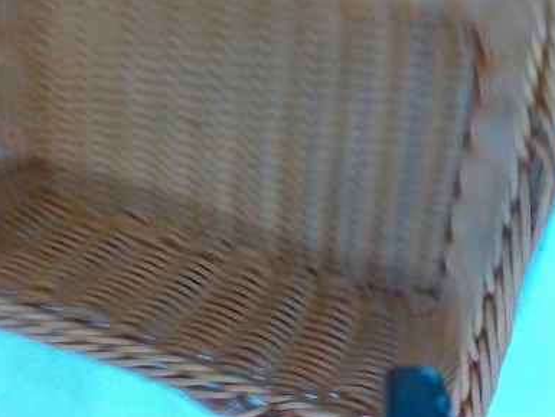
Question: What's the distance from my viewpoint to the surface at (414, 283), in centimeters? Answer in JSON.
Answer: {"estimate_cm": 44.1}

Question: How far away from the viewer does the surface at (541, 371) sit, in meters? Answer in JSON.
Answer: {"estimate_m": 0.462}

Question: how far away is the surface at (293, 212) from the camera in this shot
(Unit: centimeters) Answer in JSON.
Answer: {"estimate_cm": 45.6}

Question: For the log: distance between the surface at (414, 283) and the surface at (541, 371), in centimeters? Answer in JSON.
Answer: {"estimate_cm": 8.6}

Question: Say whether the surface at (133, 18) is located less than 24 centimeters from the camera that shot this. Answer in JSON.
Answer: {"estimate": false}

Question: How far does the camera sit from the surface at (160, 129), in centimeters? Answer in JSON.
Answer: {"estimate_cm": 47.4}

